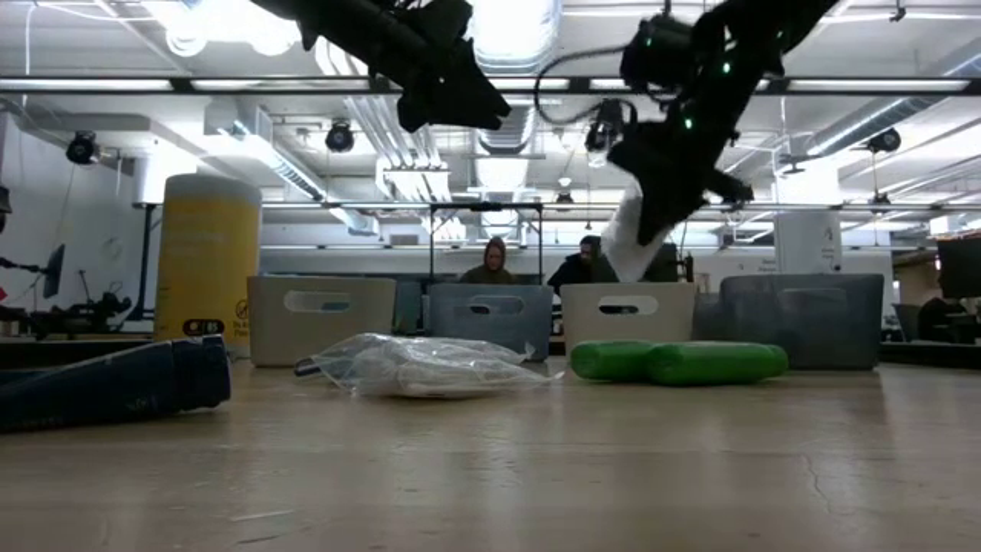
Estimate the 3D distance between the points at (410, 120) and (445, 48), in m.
0.154
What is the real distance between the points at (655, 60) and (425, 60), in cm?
23.7
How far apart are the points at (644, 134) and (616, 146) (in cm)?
7.4
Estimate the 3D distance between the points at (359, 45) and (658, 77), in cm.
30.5
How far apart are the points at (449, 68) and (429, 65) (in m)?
0.023
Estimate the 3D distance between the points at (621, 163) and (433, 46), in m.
0.206
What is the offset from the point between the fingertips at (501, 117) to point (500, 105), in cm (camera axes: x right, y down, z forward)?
-0.2, -0.5, -2.5
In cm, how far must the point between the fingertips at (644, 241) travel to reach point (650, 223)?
3.0
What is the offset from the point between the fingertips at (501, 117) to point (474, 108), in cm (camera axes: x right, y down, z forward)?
-3.0, -1.5, 1.4
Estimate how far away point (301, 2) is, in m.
0.493
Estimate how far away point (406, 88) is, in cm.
51.4
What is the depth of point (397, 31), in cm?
48.5
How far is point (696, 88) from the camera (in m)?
0.499
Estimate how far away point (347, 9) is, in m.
0.475
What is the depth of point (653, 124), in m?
0.541
